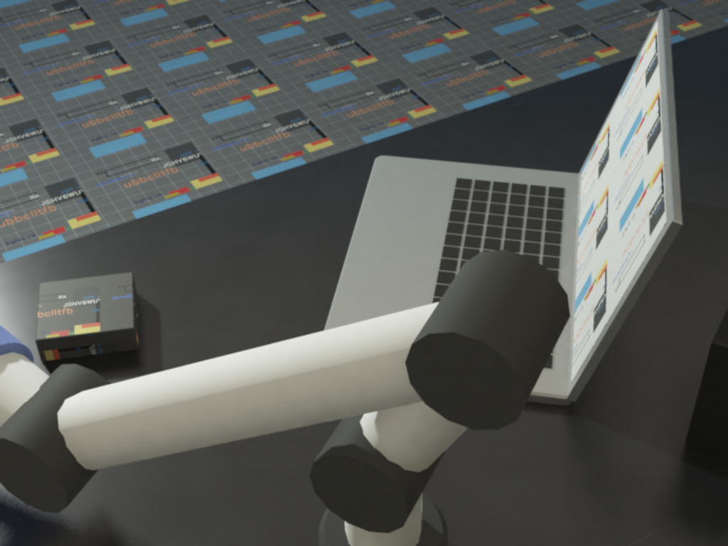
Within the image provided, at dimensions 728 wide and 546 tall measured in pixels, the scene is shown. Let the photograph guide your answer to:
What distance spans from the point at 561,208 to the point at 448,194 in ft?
0.38

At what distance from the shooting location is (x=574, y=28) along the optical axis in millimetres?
2865

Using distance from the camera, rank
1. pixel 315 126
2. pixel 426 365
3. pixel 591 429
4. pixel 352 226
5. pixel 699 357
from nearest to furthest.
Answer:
1. pixel 426 365
2. pixel 591 429
3. pixel 699 357
4. pixel 352 226
5. pixel 315 126

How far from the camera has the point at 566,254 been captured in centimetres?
106.5

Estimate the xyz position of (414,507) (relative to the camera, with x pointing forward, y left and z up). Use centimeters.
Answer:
(75.3, -3.4, -15.9)

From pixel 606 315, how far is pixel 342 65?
194.6 cm

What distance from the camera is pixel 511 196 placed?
1.13 m

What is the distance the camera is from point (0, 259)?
2.17 metres

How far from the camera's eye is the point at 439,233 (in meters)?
1.09

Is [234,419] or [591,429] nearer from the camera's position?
[234,419]

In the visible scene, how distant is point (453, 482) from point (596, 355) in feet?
0.50

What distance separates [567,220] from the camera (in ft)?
3.62

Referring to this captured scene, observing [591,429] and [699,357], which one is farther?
[699,357]

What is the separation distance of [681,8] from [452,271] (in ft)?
7.06

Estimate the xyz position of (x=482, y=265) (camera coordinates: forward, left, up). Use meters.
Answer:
(0.635, -0.067, 0.004)

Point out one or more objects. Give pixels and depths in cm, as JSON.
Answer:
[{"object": "box", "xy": [87, 316], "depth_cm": 98.3}]

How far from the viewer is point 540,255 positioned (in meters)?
1.06

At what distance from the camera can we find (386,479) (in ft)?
2.27
